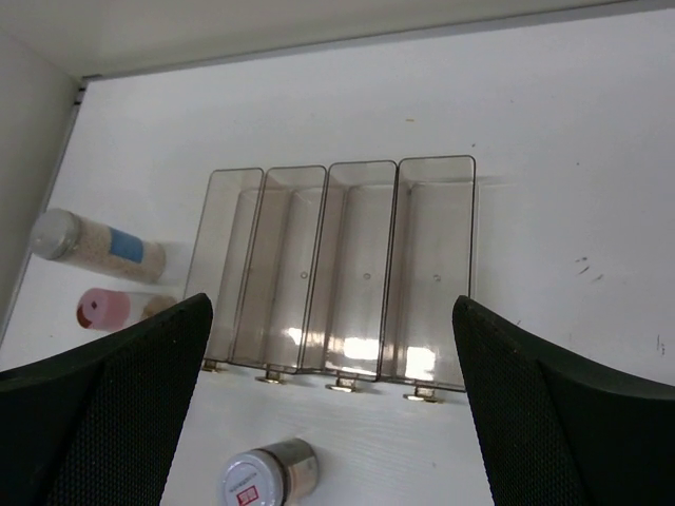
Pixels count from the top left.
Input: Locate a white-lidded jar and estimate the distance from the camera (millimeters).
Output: <265, 480>, 355 millimeters
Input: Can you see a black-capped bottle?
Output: nope
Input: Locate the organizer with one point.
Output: <338, 265>
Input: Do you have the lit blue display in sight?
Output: nope
